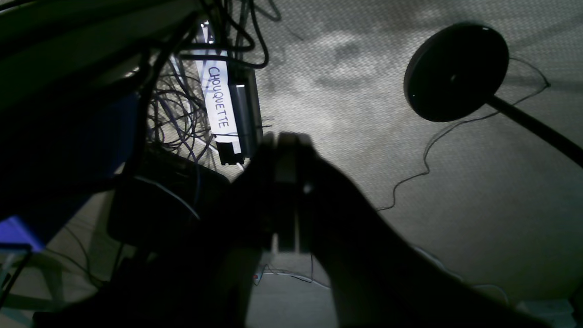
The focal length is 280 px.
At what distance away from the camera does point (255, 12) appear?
58.5cm

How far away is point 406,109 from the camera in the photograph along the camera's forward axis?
27.84 inches

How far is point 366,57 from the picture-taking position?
0.638 metres

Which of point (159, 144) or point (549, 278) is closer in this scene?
point (159, 144)

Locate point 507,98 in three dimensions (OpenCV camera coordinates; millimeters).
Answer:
(535, -162, 689)

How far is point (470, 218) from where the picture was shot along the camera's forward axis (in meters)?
0.910

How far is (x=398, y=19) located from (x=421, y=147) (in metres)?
0.341

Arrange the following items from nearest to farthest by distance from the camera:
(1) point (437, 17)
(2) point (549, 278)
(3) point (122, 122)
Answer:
1. (3) point (122, 122)
2. (1) point (437, 17)
3. (2) point (549, 278)

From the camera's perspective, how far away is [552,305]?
1.129 m

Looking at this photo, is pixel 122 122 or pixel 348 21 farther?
pixel 348 21

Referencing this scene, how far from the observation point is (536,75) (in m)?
0.656

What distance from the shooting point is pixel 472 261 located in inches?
40.16

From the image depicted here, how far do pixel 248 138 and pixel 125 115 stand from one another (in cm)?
49.8

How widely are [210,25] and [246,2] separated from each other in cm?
9.0

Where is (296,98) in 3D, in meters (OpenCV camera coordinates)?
(0.011, -0.161, 0.693)

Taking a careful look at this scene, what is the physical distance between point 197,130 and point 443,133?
25.30 inches

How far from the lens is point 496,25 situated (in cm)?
59.9

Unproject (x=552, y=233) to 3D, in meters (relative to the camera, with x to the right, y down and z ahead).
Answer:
(0.897, 0.240, 0.942)

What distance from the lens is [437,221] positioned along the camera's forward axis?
91.8cm

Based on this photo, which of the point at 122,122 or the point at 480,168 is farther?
the point at 480,168

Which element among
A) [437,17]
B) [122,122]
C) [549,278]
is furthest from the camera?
[549,278]

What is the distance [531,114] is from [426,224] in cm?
42.7

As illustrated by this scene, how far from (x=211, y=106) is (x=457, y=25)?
564 mm
